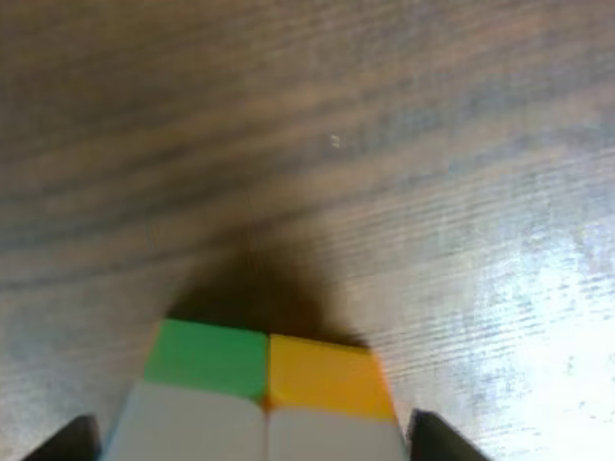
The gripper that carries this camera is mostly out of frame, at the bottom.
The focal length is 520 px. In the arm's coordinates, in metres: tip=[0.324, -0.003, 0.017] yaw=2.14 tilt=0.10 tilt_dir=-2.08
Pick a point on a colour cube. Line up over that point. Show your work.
Colour cube: pixel (254, 455)
Going straight down, the gripper lands at: (246, 363)
Offset right in the picture ≈ 0.002 m
Offset up in the picture ≈ 0.011 m, ignoring height (the point only appears below the landing spot because of the viewpoint)
Picture right, in the arm's axes = (cos(yaw), sin(yaw)) = (cos(2.14), sin(2.14)) = (-0.539, 0.842)
Picture up, in the arm's axes = (-sin(yaw), cos(yaw)) = (-0.842, -0.539)
Move = offset right × picture right + offset up × picture up = 0.002 × (-0.539, 0.842) + 0.011 × (-0.842, -0.539) = (-0.010, -0.004) m
Target = tip + move = (0.324, -0.003) + (-0.010, -0.004) = (0.314, -0.007) m
Distance to move = √((-0.010)² + (-0.004)²) = 0.011 m
Already lined up (within 0.02 m)? 0.011 < 0.02, so yes
